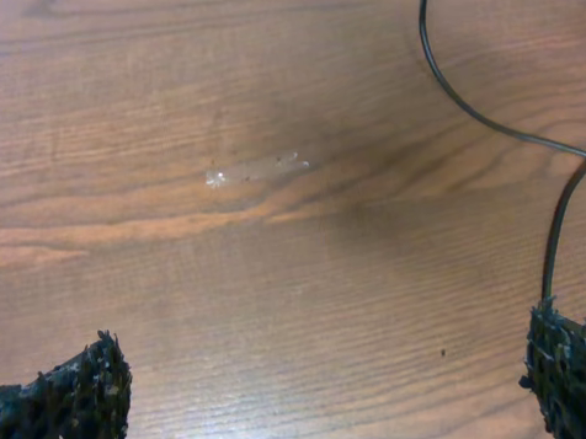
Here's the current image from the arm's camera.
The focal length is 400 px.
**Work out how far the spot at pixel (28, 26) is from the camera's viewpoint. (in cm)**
38.2 cm, roughly.

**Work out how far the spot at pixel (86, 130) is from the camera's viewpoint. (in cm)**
34.6 cm, roughly.

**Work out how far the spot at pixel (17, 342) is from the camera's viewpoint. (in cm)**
30.0 cm, roughly.

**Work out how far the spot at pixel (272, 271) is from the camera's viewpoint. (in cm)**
30.0 cm, roughly.

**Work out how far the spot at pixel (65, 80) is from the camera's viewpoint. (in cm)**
36.2 cm, roughly.

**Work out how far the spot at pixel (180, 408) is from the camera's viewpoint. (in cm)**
27.8 cm, roughly.

